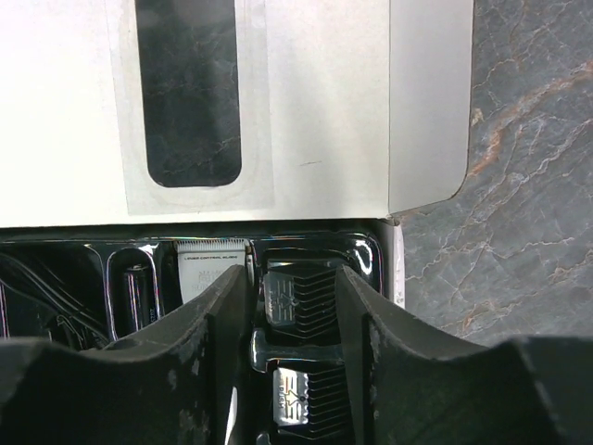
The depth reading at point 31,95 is 16.8 centimetres.
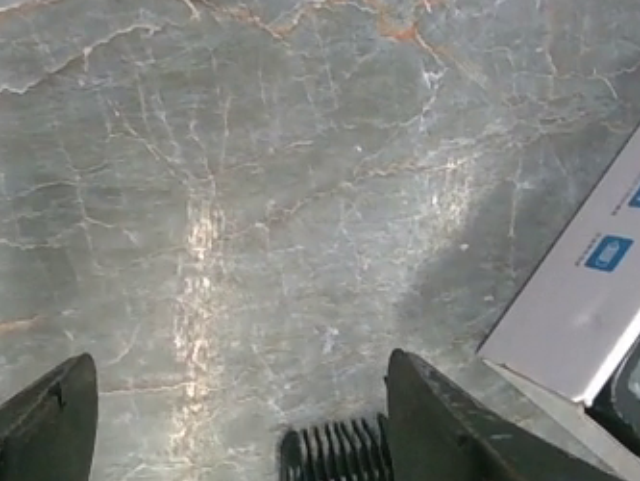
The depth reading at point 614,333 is 27.3 centimetres.
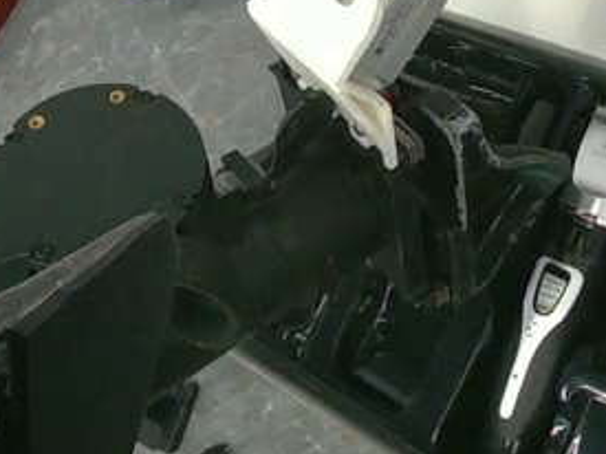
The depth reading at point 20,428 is 10.2 centimetres.
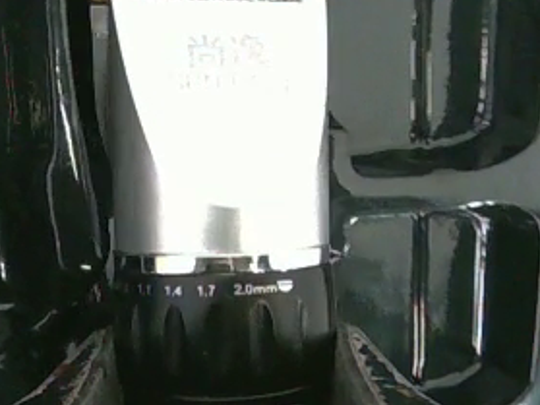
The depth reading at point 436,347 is 18.5 centimetres.
